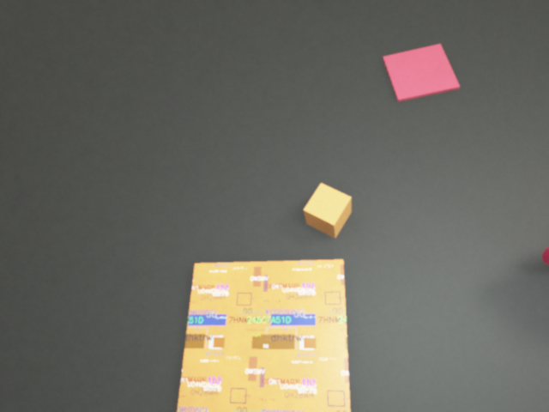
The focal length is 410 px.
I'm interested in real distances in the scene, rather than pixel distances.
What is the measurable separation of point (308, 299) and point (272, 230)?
97 millimetres

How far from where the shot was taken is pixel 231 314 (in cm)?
44.6

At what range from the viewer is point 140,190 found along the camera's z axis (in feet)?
1.81

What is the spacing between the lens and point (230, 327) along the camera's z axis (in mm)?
440

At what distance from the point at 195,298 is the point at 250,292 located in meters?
0.06

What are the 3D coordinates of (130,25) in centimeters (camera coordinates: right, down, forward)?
(-24.7, -31.0, 70.9)

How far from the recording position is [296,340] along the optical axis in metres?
0.42

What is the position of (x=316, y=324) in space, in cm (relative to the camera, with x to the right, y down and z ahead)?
(4.3, 12.3, 42.7)

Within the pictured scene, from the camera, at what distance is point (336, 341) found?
1.366 ft

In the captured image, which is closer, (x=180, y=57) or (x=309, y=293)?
(x=309, y=293)

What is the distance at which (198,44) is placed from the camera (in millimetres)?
660

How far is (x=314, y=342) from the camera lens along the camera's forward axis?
419 mm

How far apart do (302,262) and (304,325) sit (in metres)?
0.07

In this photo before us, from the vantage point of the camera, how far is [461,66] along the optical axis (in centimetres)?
55.5

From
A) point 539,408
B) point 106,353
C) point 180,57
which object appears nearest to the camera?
point 539,408

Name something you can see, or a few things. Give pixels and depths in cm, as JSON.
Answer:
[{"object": "cube", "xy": [328, 210], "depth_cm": 45.2}, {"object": "tile", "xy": [420, 73], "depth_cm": 55.6}]

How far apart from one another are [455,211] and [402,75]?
0.682ft

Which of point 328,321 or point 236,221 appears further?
point 236,221
